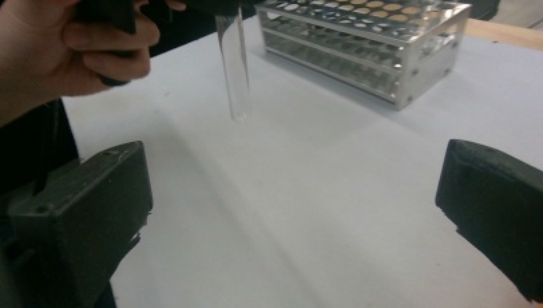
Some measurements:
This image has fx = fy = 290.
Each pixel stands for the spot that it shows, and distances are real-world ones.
how far away is point <397, 105> from point <314, 259> -> About 18.5 cm
how far away is point <335, 285> from point <296, 19> -> About 30.0 cm
how far away is point <138, 204> from point <24, 74> -> About 20.4 cm
I want to know how far point <296, 19> is from the camera. -> About 35.3 cm
What distance is point <138, 204> from the camera at? -> About 7.9 cm
How far from the camera would you say point <314, 259> is? -> About 20.5 cm
